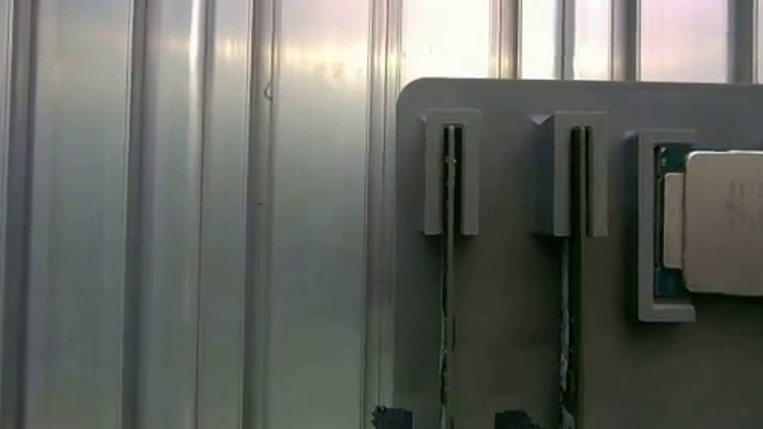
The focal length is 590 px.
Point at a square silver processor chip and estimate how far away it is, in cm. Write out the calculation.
Position in the image: (745, 199)
Opposite edges: (744, 295), (748, 153)
Size in pixels = sqrt((748 - 744)^2 + (295 - 153)^2) = 142 px
Actual size: about 4.3 cm
Depth = focal length * actual size / size in pixels = 590 * 4.3 / 142 = 17.9 cm
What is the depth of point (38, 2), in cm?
19.5
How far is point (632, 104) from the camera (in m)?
0.19
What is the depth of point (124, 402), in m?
0.19
